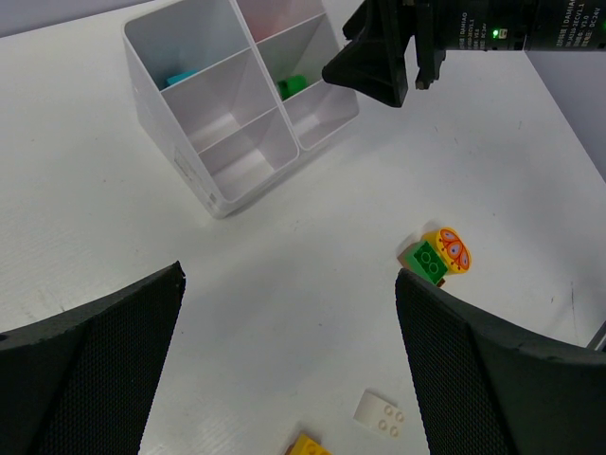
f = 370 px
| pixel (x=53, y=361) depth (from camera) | 73 millimetres |
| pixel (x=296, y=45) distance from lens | 385 millimetres |
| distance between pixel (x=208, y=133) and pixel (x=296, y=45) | 133 millimetres |
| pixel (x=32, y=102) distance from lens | 357 millimetres |
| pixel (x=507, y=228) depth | 548 millimetres |
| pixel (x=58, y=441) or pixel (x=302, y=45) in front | Pixel (x=58, y=441) |
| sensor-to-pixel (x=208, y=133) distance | 413 millimetres |
